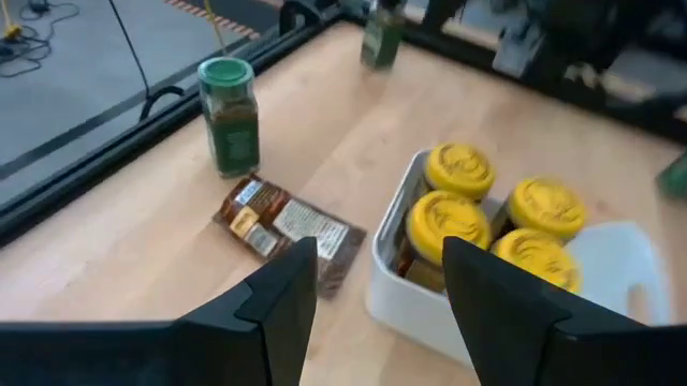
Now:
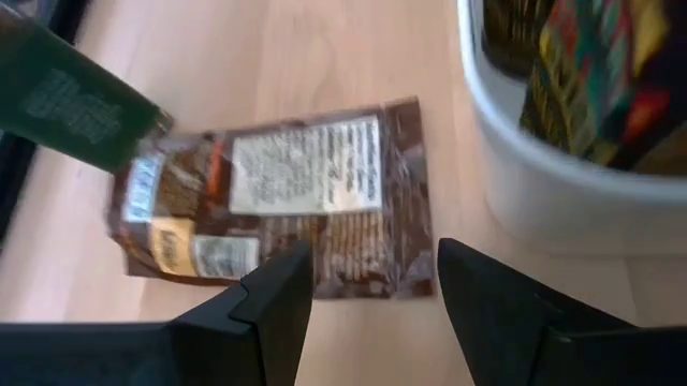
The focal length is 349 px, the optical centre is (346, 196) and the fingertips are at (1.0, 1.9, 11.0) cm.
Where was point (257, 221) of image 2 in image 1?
[280, 233]
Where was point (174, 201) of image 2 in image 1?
[256, 204]
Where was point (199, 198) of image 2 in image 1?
[264, 209]
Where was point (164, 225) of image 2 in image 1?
[248, 211]
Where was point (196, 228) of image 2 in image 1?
[258, 220]
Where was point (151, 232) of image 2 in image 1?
[241, 210]
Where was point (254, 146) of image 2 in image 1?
[296, 206]
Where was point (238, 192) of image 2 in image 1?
[279, 218]
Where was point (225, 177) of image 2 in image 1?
[279, 209]
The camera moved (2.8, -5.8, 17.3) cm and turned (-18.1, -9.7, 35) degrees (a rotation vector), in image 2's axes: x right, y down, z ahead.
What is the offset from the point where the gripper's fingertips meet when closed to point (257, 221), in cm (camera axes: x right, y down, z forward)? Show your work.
Same point in image 1: (280, 233)
Lens distortion: small
With the camera's turn undone = (280, 233) rotated by (18.1, 9.7, -35) degrees = (337, 142)
Disparity in x = 337 - 257 = 80 px
Pixels from centre = 337 - 346 = -9 px
Depth = (focal length * move right - pixels from centre * move ahead) / disparity = (349 * 2.8 - (-9) * 17.3) / 80 = (977.2 - (-155.7)) / 80 = 1132.9 / 80 = 14.2 cm
Right of the camera = (x - centre x) * depth / focal length = (257 - 346) * 14.2 / 349 = -3.6 cm
Down from the camera = (y - centre y) * depth / focal length = (221 - 196) * 14.2 / 349 = 1.0 cm
From the fingertips = (right, down, depth) - fingertips = (-3.6, 1.0, 14.2) - (1.0, 1.9, 11.0) = (-4.6, -0.9, 3.2) cm
Between the fingers? no
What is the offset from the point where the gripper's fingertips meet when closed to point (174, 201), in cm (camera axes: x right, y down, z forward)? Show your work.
Same point in image 1: (256, 204)
Lens distortion: small
With the camera's turn undone = (256, 204) rotated by (18.1, 9.7, -35) degrees = (300, 132)
Disparity in x = 300 - 174 = 126 px
Pixels from centre = 300 - 346 = -46 px
Depth = (focal length * move right - pixels from centre * move ahead) / disparity = (349 * 2.8 - (-46) * 17.3) / 126 = (977.2 - (-795.8)) / 126 = 1773 / 126 = 14.1 cm
Right of the camera = (x - centre x) * depth / focal length = (174 - 346) * 14.1 / 349 = -6.9 cm
Down from the camera = (y - centre y) * depth / focal length = (201 - 196) * 14.1 / 349 = 0.2 cm
From the fingertips = (right, down, depth) - fingertips = (-6.9, 0.2, 14.1) - (1.0, 1.9, 11.0) = (-7.9, -1.7, 3.1) cm
Between the fingers? no
